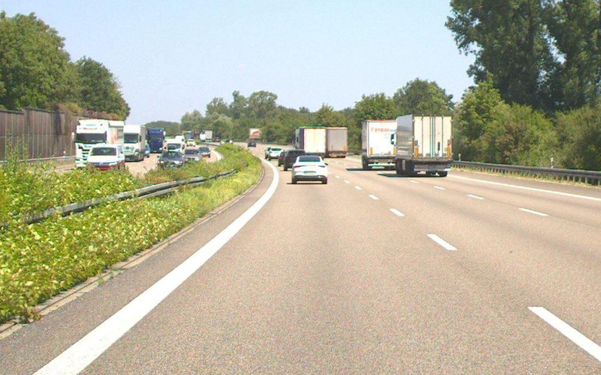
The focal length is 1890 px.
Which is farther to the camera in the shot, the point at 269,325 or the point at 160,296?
the point at 160,296

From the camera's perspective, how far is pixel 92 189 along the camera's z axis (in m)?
32.6

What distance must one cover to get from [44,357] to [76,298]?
20.9 ft

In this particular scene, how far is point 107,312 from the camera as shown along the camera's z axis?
1844 cm

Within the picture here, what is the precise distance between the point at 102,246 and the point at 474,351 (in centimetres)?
1086

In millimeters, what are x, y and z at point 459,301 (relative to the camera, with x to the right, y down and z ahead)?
(1687, 1200, 20020)

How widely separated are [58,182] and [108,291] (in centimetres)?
773

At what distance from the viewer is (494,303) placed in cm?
1956

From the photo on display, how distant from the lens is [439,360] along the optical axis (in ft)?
46.6

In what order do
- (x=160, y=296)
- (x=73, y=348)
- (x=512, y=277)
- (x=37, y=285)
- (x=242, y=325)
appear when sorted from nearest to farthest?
1. (x=73, y=348)
2. (x=242, y=325)
3. (x=37, y=285)
4. (x=160, y=296)
5. (x=512, y=277)

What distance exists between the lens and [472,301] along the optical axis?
20.0 metres

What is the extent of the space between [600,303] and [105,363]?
7.17m

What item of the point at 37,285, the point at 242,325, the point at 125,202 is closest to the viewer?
the point at 242,325

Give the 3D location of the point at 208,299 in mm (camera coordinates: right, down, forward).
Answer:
(-985, 1188, 20279)

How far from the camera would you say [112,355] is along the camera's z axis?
570 inches

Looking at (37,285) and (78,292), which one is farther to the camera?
(78,292)

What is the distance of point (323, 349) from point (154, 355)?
1.38 metres

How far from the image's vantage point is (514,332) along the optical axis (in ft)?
54.3

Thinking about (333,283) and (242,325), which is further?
(333,283)

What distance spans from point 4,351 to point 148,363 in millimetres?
1456

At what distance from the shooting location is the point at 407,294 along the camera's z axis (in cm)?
2108

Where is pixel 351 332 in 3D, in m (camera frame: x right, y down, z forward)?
(0.45, 1.25, 16.48)

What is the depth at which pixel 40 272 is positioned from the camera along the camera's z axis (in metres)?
18.9
